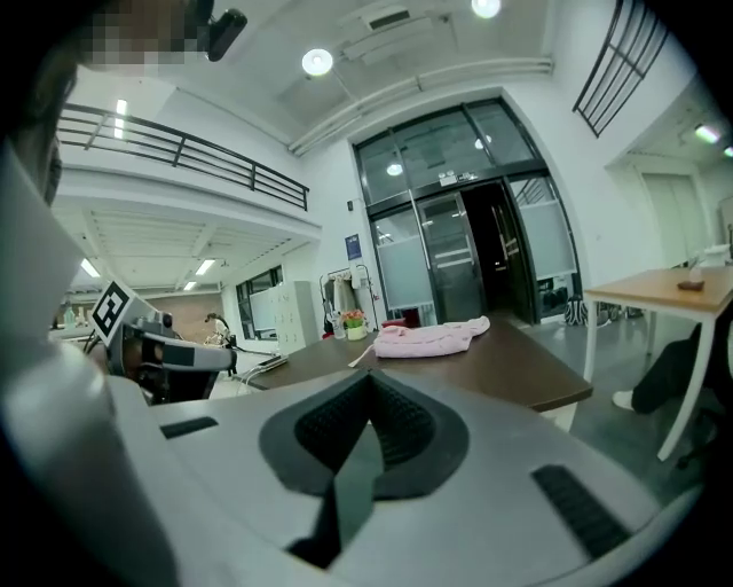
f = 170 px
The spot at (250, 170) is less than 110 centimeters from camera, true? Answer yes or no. no
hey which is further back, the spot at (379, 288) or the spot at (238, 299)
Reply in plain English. Farther: the spot at (238, 299)
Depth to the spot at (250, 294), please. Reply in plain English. Depth: 545 centimeters.
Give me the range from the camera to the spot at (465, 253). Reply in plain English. The camera is 260 centimeters from the spot at (465, 253).
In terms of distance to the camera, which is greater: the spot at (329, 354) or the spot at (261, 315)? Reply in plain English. the spot at (261, 315)
